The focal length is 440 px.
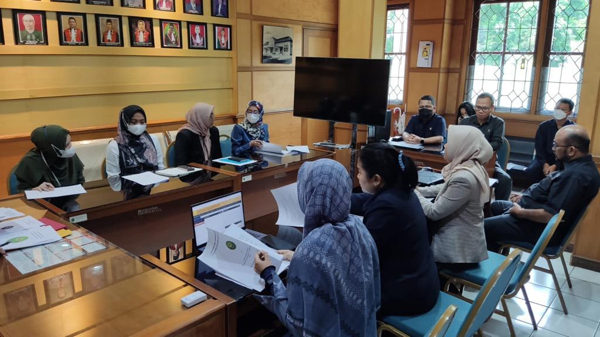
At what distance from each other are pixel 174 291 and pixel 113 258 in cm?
34

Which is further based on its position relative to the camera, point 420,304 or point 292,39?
point 292,39

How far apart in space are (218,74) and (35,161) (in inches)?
114

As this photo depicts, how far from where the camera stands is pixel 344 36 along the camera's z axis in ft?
16.3

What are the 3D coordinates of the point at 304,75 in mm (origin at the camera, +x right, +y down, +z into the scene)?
(48, -902, 4215)

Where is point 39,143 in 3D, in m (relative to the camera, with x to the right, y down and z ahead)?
(-1.55, -0.15, 2.60)

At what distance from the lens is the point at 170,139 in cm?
433

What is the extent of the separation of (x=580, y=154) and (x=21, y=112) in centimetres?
418

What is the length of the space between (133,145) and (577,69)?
591cm

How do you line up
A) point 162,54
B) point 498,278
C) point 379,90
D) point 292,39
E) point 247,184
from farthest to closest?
point 292,39, point 162,54, point 379,90, point 247,184, point 498,278

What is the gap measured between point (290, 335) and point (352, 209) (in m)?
1.01

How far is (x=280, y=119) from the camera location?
594 cm

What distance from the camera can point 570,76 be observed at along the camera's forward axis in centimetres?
611

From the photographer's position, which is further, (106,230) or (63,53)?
(63,53)

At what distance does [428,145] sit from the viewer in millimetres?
4156

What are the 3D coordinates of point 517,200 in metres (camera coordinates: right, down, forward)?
(1.50, 0.22, 3.01)

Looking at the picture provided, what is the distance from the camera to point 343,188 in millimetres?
1445

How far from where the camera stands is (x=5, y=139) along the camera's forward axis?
11.7ft

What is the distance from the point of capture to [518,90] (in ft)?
21.4

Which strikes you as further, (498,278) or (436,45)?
(436,45)

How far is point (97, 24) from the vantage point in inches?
158

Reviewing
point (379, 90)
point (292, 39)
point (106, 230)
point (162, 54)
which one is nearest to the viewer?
point (106, 230)

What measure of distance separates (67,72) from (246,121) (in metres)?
1.65
